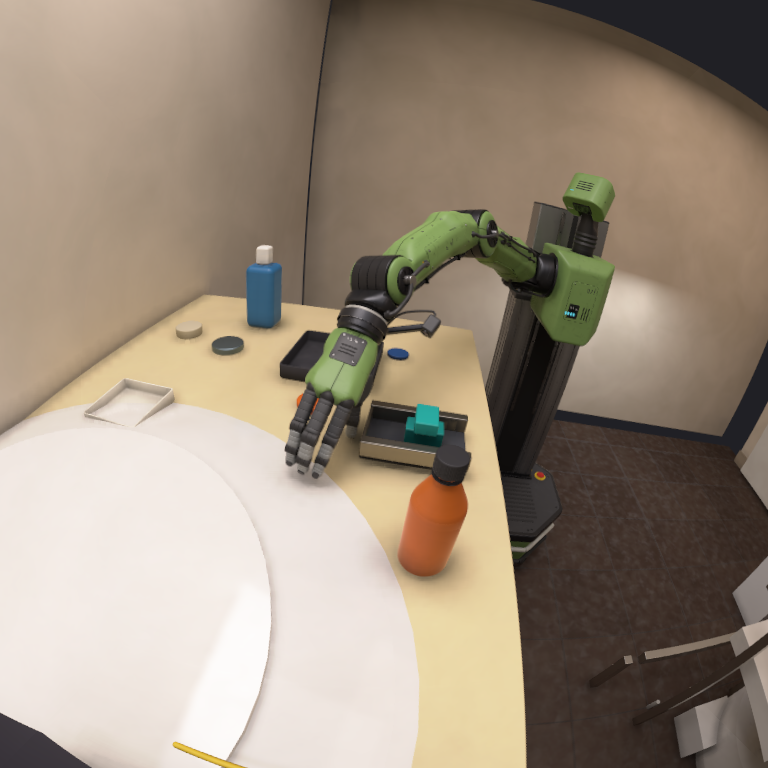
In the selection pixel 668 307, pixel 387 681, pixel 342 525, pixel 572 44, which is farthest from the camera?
pixel 668 307

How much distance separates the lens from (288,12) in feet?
2.91

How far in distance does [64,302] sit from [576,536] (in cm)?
191.3

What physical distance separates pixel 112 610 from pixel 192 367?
0.48 meters

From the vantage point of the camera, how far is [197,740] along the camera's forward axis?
157 millimetres

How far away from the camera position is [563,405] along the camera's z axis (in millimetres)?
2418

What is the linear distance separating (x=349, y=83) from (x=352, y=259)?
103.4cm

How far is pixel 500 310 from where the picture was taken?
85.52 inches

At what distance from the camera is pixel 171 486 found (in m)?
0.36

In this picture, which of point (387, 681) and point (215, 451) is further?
point (215, 451)

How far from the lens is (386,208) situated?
1.97 meters

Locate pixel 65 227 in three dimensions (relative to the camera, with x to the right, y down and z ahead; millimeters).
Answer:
(-535, -263, 454)

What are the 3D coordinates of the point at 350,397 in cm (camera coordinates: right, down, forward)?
(-3.6, 1.5, 41.4)

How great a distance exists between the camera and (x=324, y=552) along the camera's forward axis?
0.34m

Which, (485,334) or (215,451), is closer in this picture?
(215,451)

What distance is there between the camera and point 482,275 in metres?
2.09

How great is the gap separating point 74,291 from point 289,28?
4.009 feet

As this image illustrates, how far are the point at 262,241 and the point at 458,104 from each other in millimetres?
1308

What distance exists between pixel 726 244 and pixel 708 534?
1798 mm

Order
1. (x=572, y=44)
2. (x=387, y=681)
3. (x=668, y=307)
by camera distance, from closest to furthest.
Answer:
(x=387, y=681) < (x=572, y=44) < (x=668, y=307)

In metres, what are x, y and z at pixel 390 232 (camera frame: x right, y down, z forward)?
(0.036, -0.844, 2.036)

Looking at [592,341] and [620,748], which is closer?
[620,748]

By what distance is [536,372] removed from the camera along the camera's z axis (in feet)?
4.03
